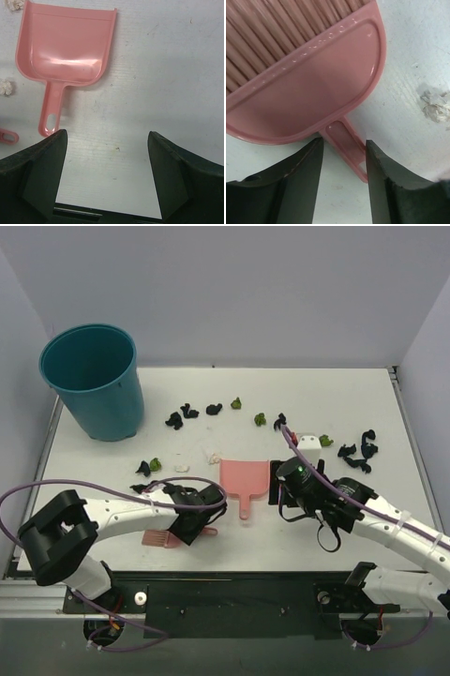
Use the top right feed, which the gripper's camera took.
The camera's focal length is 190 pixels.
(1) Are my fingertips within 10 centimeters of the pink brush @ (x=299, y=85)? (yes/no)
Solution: yes
